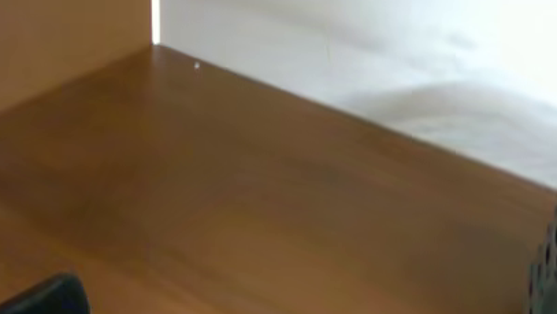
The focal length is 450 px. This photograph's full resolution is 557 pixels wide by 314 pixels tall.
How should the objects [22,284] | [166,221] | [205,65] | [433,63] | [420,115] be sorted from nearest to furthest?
1. [22,284]
2. [166,221]
3. [433,63]
4. [420,115]
5. [205,65]

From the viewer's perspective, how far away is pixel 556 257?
1.144 ft

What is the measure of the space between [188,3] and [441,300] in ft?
1.955

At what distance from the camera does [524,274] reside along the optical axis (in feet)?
1.583

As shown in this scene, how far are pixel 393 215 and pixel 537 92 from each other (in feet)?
0.883

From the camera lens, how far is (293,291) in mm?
433

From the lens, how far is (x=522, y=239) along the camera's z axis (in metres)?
0.528

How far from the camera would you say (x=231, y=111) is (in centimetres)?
67.4

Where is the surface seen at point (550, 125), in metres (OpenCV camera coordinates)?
(0.382, -0.044, 0.584)

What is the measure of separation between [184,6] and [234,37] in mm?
103

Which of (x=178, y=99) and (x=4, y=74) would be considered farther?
(x=178, y=99)

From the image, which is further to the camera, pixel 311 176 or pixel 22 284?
pixel 311 176

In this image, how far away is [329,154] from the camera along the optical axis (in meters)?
0.619

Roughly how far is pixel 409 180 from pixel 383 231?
115 millimetres

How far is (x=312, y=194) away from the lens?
1.800 feet

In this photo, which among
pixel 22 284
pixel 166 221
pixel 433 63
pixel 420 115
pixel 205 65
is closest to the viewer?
pixel 22 284

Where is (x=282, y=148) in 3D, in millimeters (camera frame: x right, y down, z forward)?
(7, -12, 618)

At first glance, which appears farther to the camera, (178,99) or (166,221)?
(178,99)

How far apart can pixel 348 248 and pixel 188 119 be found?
0.299 meters

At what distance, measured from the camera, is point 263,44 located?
28.52 inches

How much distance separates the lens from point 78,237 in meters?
0.455

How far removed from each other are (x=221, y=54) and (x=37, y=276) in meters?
0.463

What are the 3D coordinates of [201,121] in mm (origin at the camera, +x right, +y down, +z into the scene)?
(-107, -51, 644)
